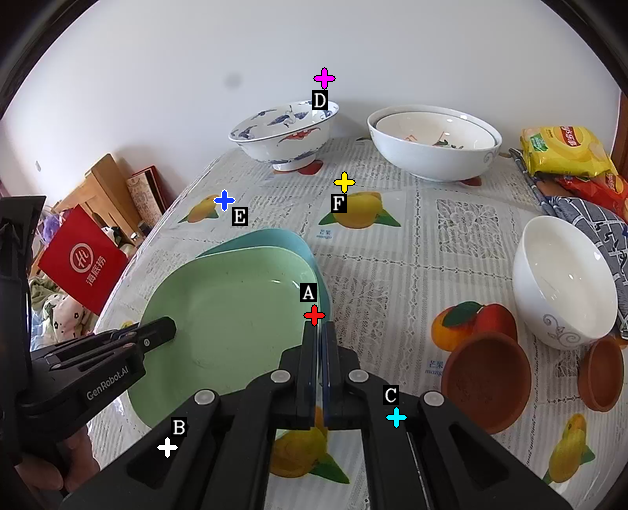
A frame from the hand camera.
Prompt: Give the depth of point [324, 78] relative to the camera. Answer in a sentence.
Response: The camera sees point [324, 78] at a depth of 34.3 centimetres.

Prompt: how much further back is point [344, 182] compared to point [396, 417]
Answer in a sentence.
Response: Relative to the camera, point [344, 182] is deeper than point [396, 417] by 25.9 centimetres.

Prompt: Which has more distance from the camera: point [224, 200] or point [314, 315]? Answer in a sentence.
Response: Between point [314, 315] and point [224, 200], the one lying at greater depth is point [224, 200].

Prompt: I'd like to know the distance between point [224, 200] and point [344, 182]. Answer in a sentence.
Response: A straight line from point [224, 200] to point [344, 182] would be 18.4 centimetres long.

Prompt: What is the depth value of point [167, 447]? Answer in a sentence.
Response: The distance between the lens and point [167, 447] is 4.3 centimetres.

